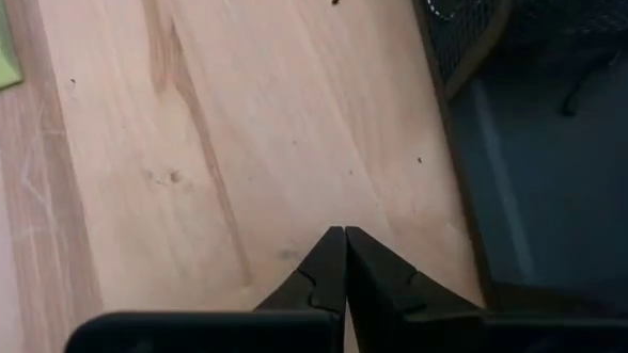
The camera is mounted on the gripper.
Q1. When you look at this photo, can you tell me which of the two, the organizer at 532,139 or point 283,298, is positioned farther away from the camera that took it?
A1. Comparing the organizer at 532,139 with point 283,298, the object at greater depth is the organizer at 532,139.

Q2. When you look at this photo, can you tell me which of the two, point 228,6 or point 20,327, is positioned farther away from the camera that took it?
A2. Comparing point 228,6 with point 20,327, the object at greater depth is point 228,6.

Q3. Compute the depth of point 129,41 in camera coordinates.
A3. The camera is separated from point 129,41 by 11.7 centimetres.

